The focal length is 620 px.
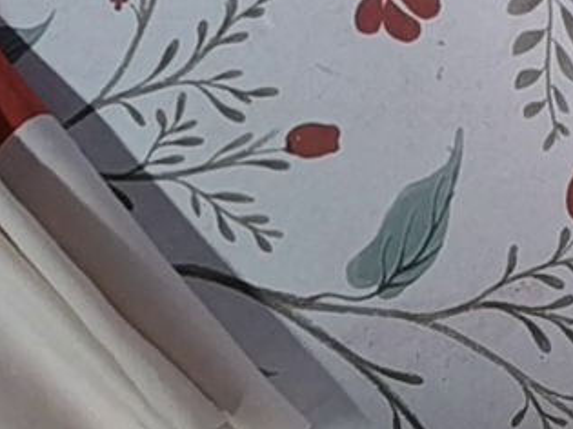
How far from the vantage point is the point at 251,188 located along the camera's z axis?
111 mm

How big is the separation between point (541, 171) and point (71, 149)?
0.278 feet

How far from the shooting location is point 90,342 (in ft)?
0.332

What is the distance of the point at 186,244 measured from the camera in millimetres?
114

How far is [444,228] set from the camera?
10.7 centimetres

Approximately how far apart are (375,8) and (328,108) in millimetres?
20

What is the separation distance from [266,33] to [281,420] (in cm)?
7.0

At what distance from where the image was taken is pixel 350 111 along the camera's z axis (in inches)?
4.24

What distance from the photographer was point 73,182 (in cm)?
10.7

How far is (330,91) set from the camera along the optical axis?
0.354ft

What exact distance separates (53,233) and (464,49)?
0.263 ft

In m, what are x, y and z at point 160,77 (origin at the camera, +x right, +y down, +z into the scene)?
(-0.023, -0.026, 0.112)

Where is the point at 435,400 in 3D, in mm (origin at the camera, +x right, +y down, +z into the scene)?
(28, 34, 109)

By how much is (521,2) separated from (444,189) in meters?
0.036

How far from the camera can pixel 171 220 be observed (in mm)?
114

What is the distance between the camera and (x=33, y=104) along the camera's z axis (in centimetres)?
11.1

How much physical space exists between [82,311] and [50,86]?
1.85 inches

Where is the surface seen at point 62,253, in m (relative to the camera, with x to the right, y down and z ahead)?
(-0.039, 0.007, 0.103)
